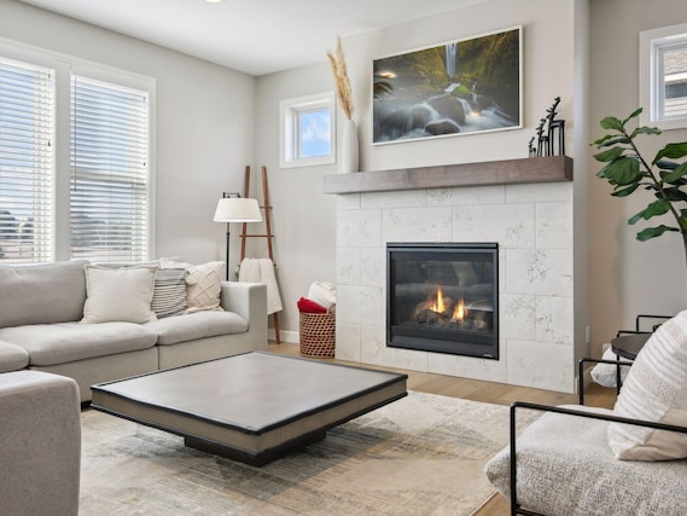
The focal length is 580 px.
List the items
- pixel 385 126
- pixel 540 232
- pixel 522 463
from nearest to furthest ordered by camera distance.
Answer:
1. pixel 522 463
2. pixel 540 232
3. pixel 385 126

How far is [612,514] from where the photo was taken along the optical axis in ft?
4.84

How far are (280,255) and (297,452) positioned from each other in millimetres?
3359

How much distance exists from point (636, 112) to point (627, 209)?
0.84 m

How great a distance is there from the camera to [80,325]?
3782 millimetres

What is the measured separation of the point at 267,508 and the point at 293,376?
0.90 meters

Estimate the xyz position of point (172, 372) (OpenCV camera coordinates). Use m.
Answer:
(-0.91, 0.61, 3.06)

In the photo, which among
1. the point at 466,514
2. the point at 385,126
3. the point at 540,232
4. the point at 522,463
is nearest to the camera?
the point at 522,463

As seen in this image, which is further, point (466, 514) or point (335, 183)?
point (335, 183)

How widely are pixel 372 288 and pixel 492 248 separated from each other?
3.50ft

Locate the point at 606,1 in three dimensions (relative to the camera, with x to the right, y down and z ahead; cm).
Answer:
(192, -187, 427)

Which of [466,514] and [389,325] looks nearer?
[466,514]

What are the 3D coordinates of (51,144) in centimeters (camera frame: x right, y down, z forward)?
(-220, -85, 430)

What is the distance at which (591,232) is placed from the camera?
4.35 metres

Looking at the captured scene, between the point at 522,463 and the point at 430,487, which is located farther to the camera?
the point at 430,487

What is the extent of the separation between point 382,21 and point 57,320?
130 inches

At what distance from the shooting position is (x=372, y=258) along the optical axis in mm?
4775

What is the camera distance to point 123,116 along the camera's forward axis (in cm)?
486

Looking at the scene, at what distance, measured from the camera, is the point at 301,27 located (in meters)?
4.71

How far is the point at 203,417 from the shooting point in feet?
7.55

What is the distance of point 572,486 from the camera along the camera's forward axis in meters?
1.53

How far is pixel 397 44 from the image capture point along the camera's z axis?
15.4 feet

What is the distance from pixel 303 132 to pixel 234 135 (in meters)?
0.70
